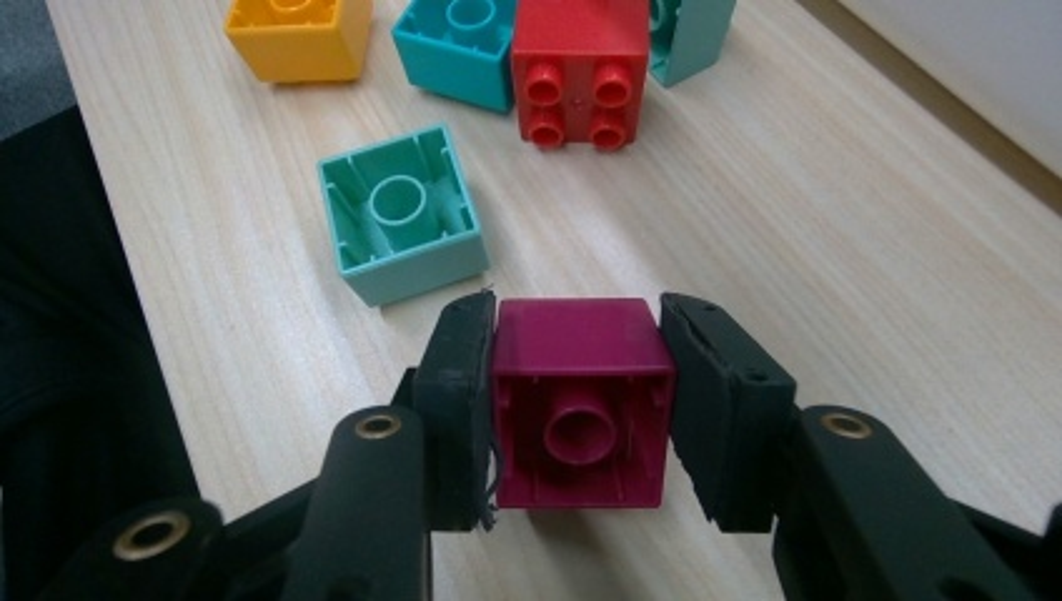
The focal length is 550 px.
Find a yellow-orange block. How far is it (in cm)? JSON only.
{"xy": [301, 33], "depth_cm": 14.6}
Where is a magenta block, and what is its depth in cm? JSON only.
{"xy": [577, 404], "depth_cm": 8.9}
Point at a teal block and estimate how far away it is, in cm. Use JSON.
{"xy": [457, 41], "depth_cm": 14.7}
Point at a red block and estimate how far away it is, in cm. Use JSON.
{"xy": [577, 66], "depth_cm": 12.6}
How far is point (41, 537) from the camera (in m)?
0.167
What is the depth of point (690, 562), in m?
0.110
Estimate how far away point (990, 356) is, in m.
0.121
